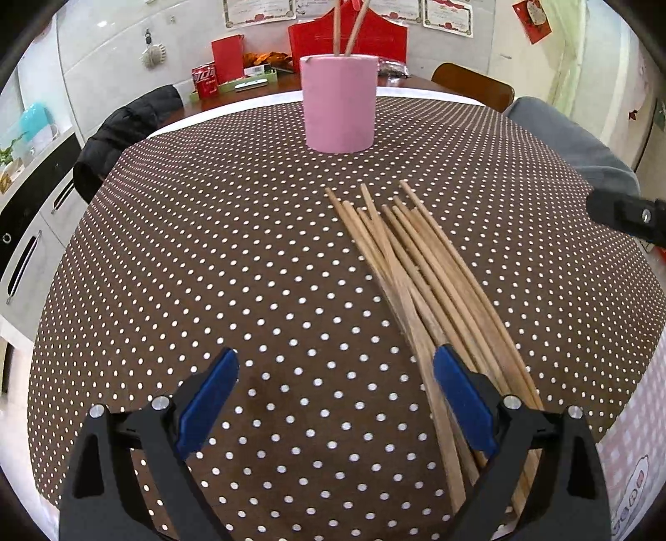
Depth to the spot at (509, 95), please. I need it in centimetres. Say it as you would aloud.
forty-nine centimetres

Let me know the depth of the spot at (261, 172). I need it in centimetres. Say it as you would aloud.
twenty-four centimetres

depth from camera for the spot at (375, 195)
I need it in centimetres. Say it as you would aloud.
twenty-one centimetres

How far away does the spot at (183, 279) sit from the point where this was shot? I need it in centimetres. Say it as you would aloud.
sixteen centimetres

